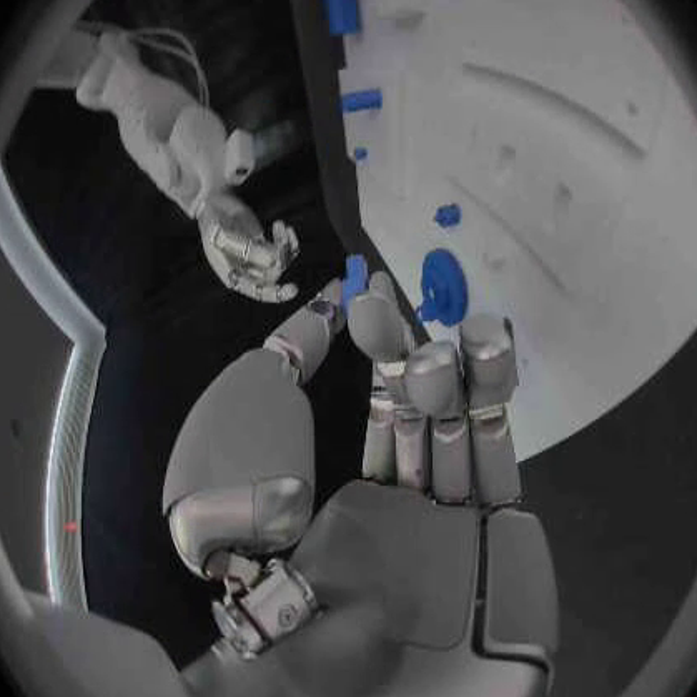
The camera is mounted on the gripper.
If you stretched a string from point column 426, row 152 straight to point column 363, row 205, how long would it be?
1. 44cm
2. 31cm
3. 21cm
3. 21cm
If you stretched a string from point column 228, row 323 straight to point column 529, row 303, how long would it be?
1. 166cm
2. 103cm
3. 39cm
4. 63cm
2. 103cm
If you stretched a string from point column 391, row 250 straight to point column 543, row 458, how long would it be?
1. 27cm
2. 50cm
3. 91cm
1. 27cm
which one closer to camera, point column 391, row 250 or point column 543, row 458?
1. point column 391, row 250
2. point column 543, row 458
2. point column 543, row 458
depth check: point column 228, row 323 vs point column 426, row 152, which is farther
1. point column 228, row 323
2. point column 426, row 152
1. point column 228, row 323
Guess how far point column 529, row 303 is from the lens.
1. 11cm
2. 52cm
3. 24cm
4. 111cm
1. 11cm
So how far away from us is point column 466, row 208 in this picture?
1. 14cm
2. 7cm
1. 14cm
